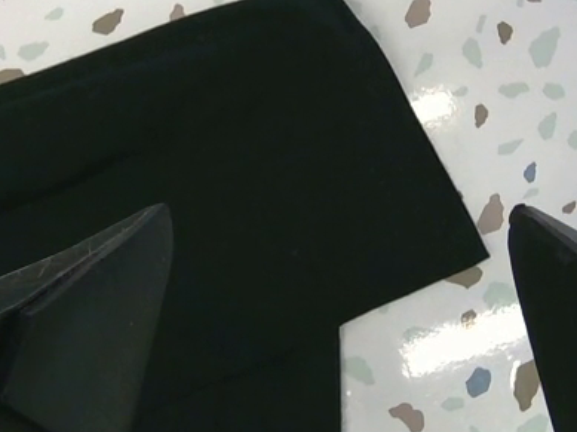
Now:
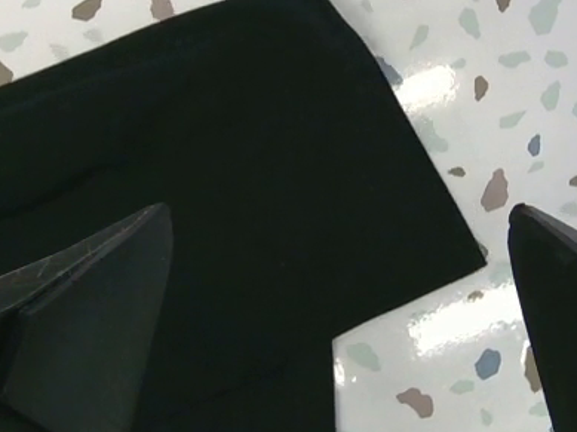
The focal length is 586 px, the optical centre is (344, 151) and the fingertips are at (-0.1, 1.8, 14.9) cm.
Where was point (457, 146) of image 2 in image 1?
[456, 170]
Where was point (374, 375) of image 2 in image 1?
[368, 389]
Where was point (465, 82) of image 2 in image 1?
[466, 109]
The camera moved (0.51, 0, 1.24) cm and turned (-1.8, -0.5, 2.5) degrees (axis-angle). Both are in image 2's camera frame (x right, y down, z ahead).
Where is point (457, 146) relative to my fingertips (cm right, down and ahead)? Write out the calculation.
Match in image 1: (456, 170)
Lens distortion: small
Without the rotation = (456, 170) rotated by (1.8, 0.5, -2.5) degrees = (462, 147)
Shift in x = 462 − 457 = 5 px, too small to triangulate
Depth by eye ≈ 30.3 cm
Right of the camera = (x − centre x) × depth / focal length = (457 − 344) × 30.3 / 586 = 5.8 cm
Down from the camera = (y − centre y) × depth / focal length = (146 − 151) × 30.3 / 586 = -0.3 cm
From the fingertips = (right, down, depth) − fingertips = (5.8, -0.3, 30.3) − (-0.1, 1.8, 14.9) = (5.9, -2.1, 15.4) cm
Between the fingers? no
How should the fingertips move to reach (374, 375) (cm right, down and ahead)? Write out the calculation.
Match in image 1: (368, 389)
Lens distortion: small
Without the rotation = (368, 389) rotated by (1.8, 0.5, -2.5) degrees = (383, 367)
Shift in x = 383 − 374 = 9 px, too small to triangulate
Depth by eye ≈ 29.5 cm
Right of the camera = (x − centre x) × depth / focal length = (374 − 344) × 29.5 / 586 = 1.5 cm
Down from the camera = (y − centre y) × depth / focal length = (375 − 151) × 29.5 / 586 = 11.3 cm
From the fingertips = (right, down, depth) − fingertips = (1.5, 11.3, 29.5) − (-0.1, 1.8, 14.9) = (1.6, 9.5, 14.6) cm
Between the fingers? no
